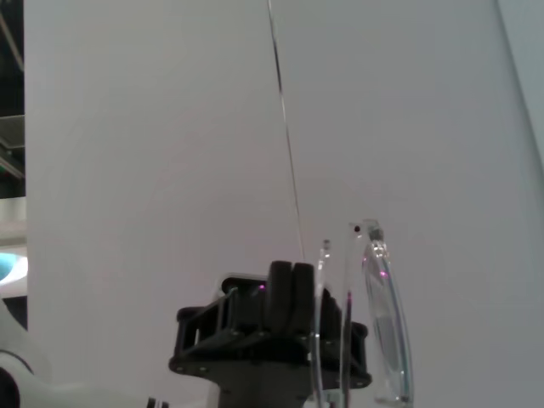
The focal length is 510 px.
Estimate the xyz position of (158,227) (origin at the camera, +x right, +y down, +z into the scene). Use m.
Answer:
(-0.172, 0.032, 0.744)

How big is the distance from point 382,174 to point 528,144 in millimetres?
238

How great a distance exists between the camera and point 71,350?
695 millimetres

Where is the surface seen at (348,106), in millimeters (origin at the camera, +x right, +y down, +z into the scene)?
(110, -154, 806)

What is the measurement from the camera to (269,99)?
2.628ft

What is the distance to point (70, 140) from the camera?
76.7 cm

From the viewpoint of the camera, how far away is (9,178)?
267.1cm

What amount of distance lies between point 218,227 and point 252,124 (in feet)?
0.554

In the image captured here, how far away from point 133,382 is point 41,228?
25.2 centimetres

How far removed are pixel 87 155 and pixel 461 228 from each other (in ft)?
1.857

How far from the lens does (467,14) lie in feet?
2.788

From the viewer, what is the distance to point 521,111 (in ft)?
2.697

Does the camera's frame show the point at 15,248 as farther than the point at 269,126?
Yes

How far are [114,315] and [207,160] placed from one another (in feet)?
0.844

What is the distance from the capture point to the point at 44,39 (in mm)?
802

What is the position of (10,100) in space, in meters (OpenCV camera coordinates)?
(-1.232, -0.482, 2.397)

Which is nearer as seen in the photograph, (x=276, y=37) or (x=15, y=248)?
(x=276, y=37)

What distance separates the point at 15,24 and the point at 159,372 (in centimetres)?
207.5

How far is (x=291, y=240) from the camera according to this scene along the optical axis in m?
0.751

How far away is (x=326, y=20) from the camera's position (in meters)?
0.833

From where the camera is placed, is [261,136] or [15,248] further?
[15,248]
